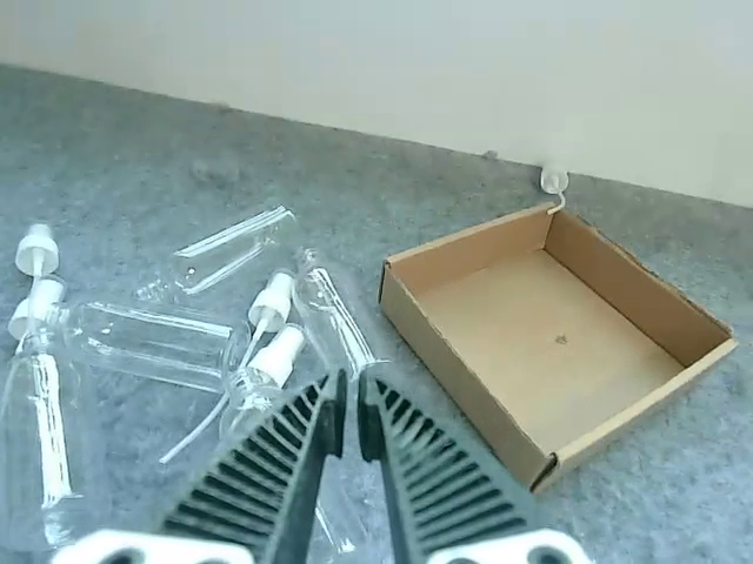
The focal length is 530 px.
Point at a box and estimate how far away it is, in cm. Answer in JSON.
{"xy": [530, 329], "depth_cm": 35.9}
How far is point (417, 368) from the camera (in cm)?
32.8
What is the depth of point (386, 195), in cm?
45.3
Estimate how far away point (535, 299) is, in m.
0.379
